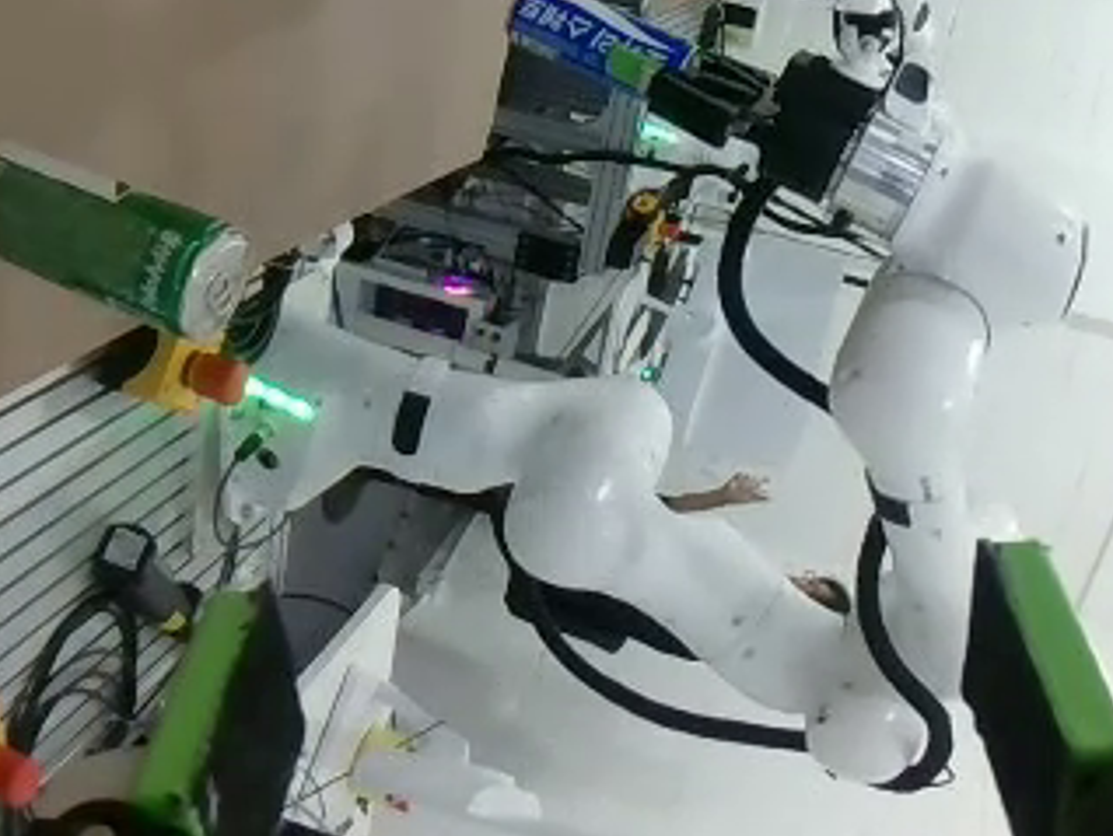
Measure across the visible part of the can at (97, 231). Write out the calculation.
Real span ~ 4.7 cm
Edge pixels: (74, 287), (118, 184)
Span in the image = sqrt((118 - 74)**2 + (287 - 184)**2) = 112 px
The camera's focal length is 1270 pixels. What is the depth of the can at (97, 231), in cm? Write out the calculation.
Depth = focal length * real span / span in the image = 1270 * 4.7 / 112 = 53.3 cm
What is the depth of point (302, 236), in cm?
89.9
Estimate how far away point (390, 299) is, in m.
3.199
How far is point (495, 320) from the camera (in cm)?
320.6
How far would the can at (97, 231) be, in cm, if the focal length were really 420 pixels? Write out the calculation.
Depth = focal length * real span / span in the image = 420 * 4.7 / 112 = 17.6 cm
